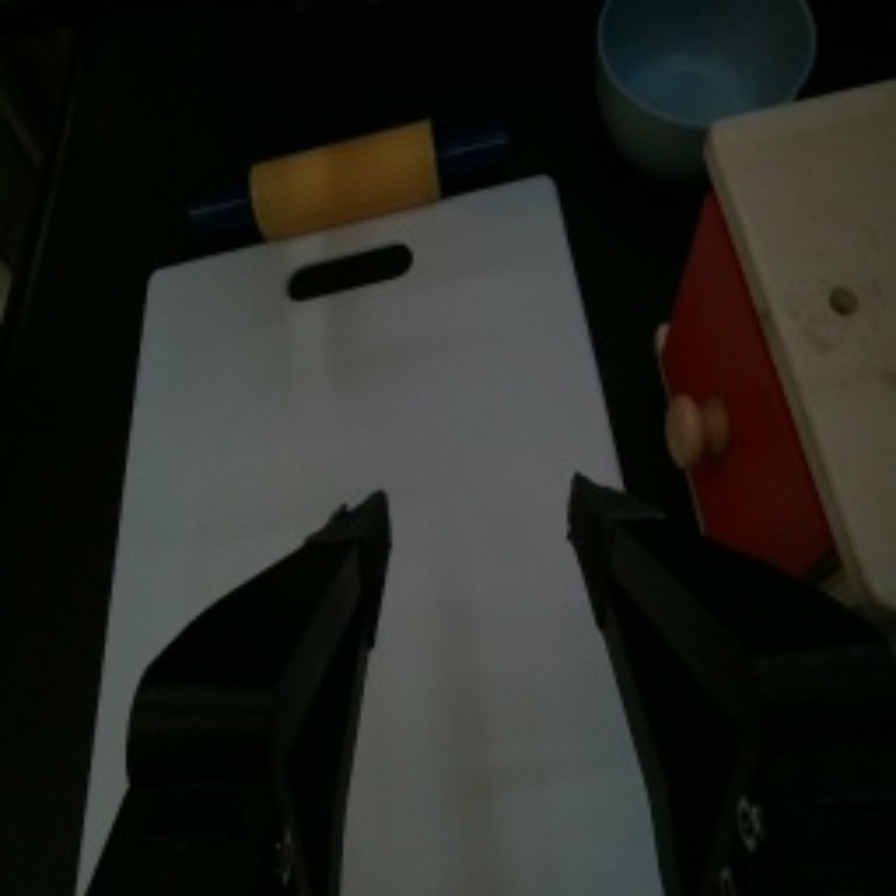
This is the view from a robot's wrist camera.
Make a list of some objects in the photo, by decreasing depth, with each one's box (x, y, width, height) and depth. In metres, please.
- blue bowl: [598, 0, 218, 182], 0.350 m
- yellow rolling pin: [189, 119, 319, 123], 0.319 m
- white cutting board: [80, 178, 582, 718], 0.234 m
- red wooden box: [658, 80, 238, 554], 0.175 m

